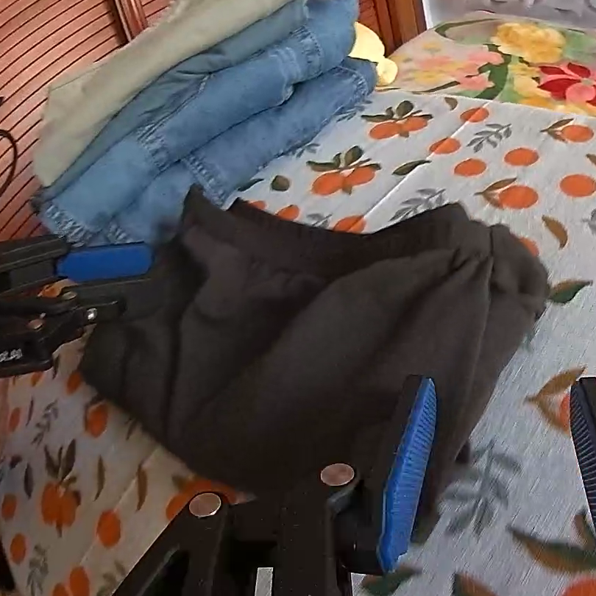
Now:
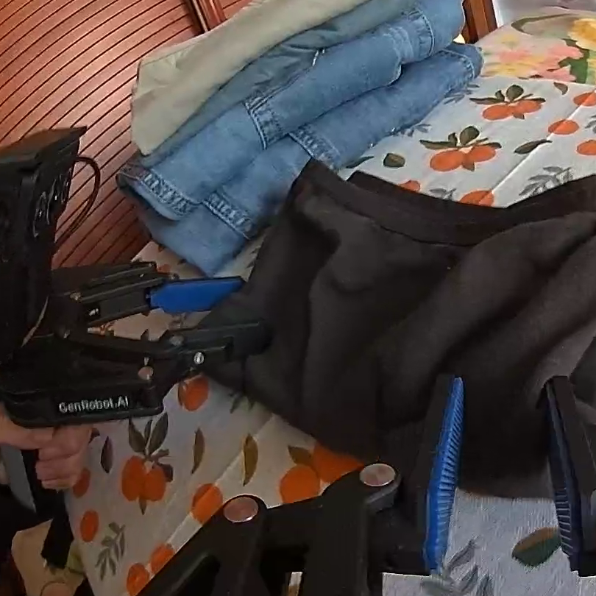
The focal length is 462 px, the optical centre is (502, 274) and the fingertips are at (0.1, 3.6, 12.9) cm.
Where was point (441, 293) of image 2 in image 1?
[297, 330]
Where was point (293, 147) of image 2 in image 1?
[184, 173]
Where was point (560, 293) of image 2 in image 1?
[409, 331]
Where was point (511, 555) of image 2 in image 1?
[361, 586]
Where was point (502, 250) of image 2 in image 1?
[354, 288]
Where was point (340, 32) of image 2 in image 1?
[227, 56]
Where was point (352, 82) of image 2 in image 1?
[238, 106]
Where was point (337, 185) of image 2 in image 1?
[212, 215]
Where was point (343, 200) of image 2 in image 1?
[215, 231]
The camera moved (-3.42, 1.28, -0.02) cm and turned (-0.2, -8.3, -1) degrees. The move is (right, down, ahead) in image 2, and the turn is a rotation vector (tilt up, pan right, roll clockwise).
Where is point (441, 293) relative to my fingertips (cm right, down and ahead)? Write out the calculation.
In image 1: (297, 330)
Lens distortion: too large to triangulate
Depth by eye ~ 15.5 cm
Right of the camera = (x - centre x) * depth / focal length = (441 - 502) * 15.5 / 462 = -2.0 cm
Down from the camera = (y - centre y) * depth / focal length = (293 - 274) * 15.5 / 462 = 0.6 cm
From the fingertips = (right, down, depth) - fingertips = (-2.0, 0.6, 15.5) - (0.1, 3.6, 12.9) = (-2.1, -3.0, 2.6) cm
Would the fingertips close on that exact spot? no
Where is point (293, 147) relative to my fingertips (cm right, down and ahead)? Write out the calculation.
In image 1: (184, 173)
Lens distortion: too large to triangulate
Depth by eye ~ 27.2 cm
Right of the camera ~ -13.7 cm
Down from the camera ~ -8.4 cm
From the fingertips = (right, down, depth) - fingertips = (-13.7, -8.4, 27.2) - (0.1, 3.6, 12.9) = (-13.8, -12.0, 14.3) cm
Would the fingertips close on that exact spot? no
